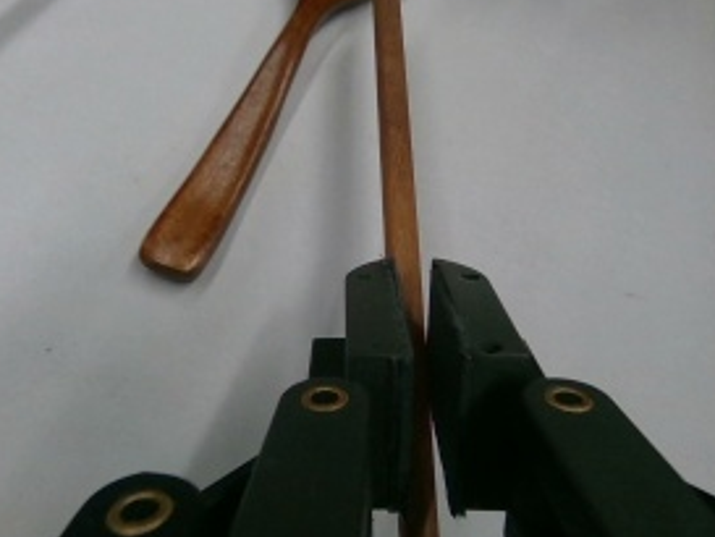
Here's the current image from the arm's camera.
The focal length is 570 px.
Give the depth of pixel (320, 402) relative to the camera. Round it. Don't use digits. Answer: seven centimetres
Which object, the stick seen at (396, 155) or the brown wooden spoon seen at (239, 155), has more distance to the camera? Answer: the brown wooden spoon
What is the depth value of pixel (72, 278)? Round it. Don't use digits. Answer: fourteen centimetres
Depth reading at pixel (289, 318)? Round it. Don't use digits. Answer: fourteen centimetres
